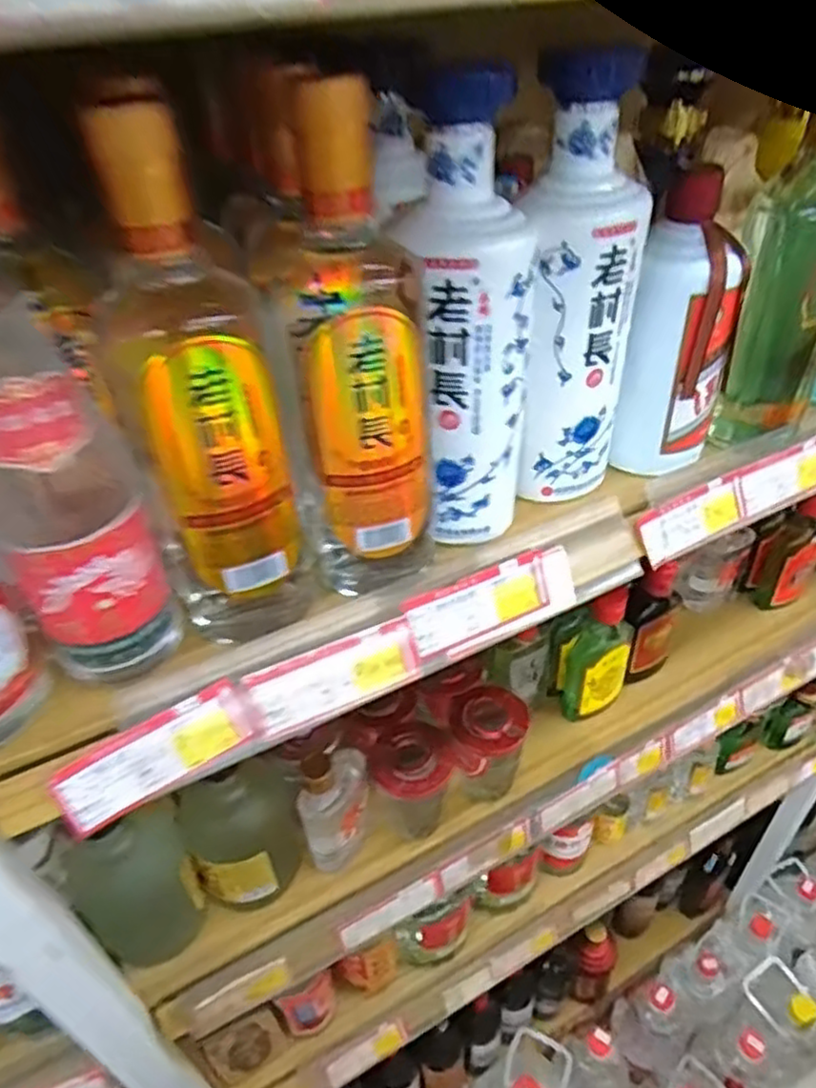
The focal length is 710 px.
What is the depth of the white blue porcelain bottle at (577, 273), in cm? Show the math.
Opposite edges: (585, 46), (585, 494)
Physical size: about 25.7 cm
Apparent size = 494 - 46 = 448 px
Depth = focal length * physical size / apparent size = 710 * 25.7 / 448 = 40.7 cm
